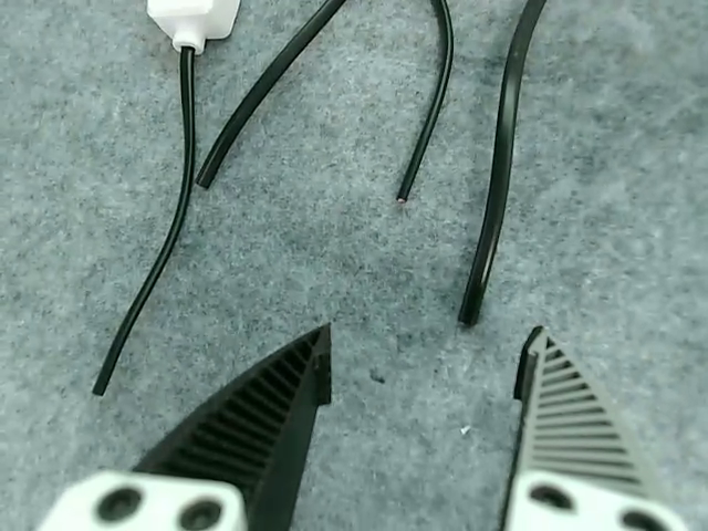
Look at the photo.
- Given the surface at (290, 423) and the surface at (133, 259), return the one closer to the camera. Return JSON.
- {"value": "surface at (290, 423)"}
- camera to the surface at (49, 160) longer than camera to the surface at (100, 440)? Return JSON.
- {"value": true}
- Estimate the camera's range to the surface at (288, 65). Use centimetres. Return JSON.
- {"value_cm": 17.4}
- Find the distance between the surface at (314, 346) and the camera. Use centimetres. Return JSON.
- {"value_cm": 12.2}
